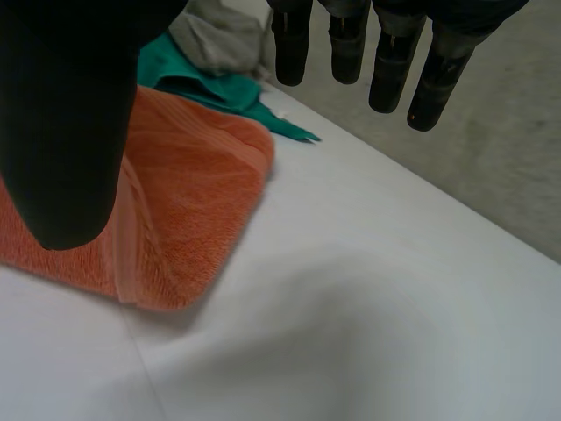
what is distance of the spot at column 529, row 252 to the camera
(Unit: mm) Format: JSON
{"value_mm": 480}
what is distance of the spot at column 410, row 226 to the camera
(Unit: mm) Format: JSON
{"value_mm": 413}
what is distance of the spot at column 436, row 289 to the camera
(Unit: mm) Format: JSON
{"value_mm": 313}
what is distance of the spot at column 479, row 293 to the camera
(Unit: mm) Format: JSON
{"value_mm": 332}
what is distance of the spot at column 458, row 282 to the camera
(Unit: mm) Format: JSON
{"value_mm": 336}
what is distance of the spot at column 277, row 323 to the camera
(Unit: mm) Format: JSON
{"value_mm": 221}
